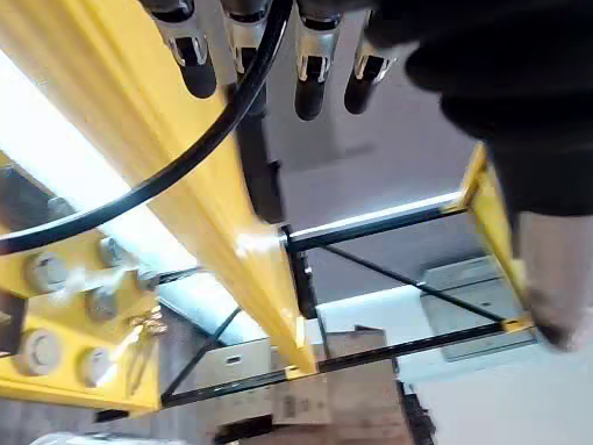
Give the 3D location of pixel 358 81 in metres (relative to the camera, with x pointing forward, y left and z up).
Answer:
(0.160, -0.026, 0.060)

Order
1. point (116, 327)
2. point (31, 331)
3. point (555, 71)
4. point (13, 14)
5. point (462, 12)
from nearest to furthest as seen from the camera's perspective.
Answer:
point (462, 12)
point (555, 71)
point (13, 14)
point (31, 331)
point (116, 327)

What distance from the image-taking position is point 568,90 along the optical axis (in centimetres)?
8.4

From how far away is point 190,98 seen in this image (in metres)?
0.285

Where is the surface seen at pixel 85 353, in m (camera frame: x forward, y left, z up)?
(0.735, 0.444, -0.277)

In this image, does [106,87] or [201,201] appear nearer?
[106,87]

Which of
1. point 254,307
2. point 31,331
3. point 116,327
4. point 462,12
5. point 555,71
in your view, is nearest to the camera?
point 462,12

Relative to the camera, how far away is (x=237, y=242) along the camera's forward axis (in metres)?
0.333

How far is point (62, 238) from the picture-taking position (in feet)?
0.405

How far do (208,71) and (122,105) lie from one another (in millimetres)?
82

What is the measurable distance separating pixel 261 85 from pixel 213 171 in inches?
8.02

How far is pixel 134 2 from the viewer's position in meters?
0.204

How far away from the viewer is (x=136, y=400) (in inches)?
34.55

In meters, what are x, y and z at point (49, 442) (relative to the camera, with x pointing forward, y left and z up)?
(0.295, 0.213, -0.189)

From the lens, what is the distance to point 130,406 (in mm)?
858

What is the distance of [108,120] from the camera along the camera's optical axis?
19.7 cm

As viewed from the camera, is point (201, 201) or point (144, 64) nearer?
point (144, 64)

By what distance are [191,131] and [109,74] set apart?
0.084 meters

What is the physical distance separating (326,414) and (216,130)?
154.5cm

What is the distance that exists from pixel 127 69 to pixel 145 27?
0.177 feet

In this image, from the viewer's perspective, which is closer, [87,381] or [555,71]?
[555,71]

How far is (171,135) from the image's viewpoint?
22.0 centimetres

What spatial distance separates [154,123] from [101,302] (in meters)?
0.761
